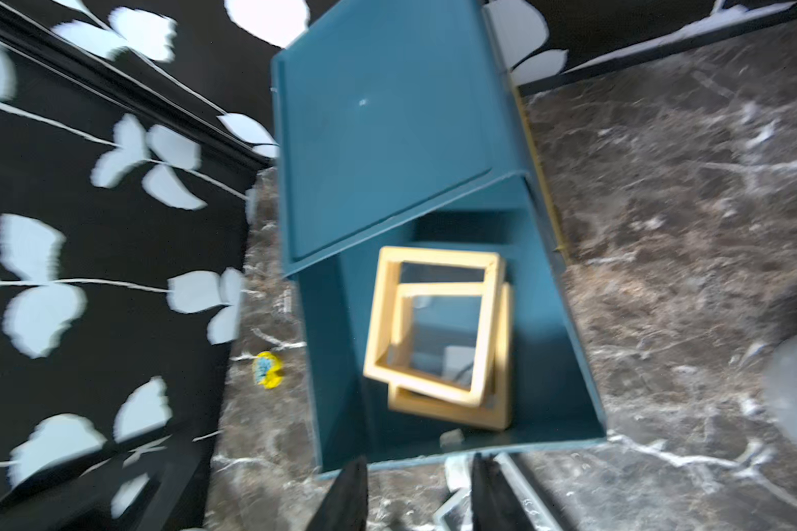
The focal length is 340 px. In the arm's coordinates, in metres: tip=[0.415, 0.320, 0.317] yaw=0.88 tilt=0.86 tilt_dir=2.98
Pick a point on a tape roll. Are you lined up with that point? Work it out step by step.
Tape roll: at (781, 395)
Where the gripper would land if lowered straight down: (567, 402)
Offset right in the picture ≈ 0.153 m
Offset up in the picture ≈ 0.014 m
Picture right, in the arm's axes = (cos(yaw), sin(yaw)) = (cos(0.88), sin(0.88)) = (0.637, 0.771)
Picture up, in the arm's axes = (-sin(yaw), cos(yaw)) = (-0.771, 0.637)
Move = offset right * picture right + offset up * picture up = 0.153 * (0.637, 0.771) + 0.014 * (-0.771, 0.637) = (0.087, 0.127) m
Target = tip + move = (0.415, 0.320) + (0.087, 0.127) = (0.502, 0.447) m
Distance to move = sqrt(0.087^2 + 0.127^2) = 0.154 m
Lined up (within 0.02 m)? 0.154 >= 0.02, so no
